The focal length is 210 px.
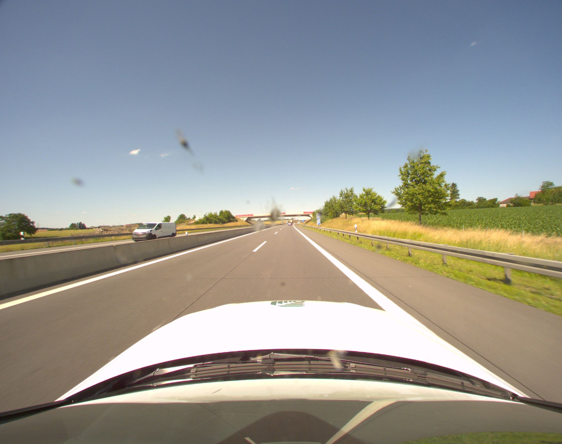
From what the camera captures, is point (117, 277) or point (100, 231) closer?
point (117, 277)

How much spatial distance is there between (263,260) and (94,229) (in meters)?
48.6

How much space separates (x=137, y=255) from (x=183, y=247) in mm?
3768

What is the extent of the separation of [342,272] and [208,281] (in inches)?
153

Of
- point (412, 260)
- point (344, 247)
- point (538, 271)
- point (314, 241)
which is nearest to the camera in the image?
point (538, 271)

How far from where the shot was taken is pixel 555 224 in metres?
23.5

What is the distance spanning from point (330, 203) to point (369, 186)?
2520 centimetres

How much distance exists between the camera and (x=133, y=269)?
23.4 feet

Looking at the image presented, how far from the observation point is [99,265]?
707 cm

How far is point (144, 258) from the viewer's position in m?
9.14

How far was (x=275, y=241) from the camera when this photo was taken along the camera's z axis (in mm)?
16538

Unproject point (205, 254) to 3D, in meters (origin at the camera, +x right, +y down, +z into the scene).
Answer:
(-3.88, 1.63, 10.26)

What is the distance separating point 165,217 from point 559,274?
276 ft

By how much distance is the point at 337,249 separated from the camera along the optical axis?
37.3 feet

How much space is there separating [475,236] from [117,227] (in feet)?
185

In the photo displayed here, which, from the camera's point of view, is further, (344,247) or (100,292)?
(344,247)

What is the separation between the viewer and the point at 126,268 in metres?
7.22

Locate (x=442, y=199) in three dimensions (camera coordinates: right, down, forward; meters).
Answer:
(14.21, -1.87, 18.94)

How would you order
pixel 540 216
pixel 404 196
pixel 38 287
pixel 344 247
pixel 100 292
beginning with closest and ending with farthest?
1. pixel 100 292
2. pixel 38 287
3. pixel 344 247
4. pixel 404 196
5. pixel 540 216

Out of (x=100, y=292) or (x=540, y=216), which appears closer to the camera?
(x=100, y=292)

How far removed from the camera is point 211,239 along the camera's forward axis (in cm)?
1737

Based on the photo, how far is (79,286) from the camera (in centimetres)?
522

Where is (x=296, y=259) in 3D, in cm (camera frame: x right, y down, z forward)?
(47, 155, 852)
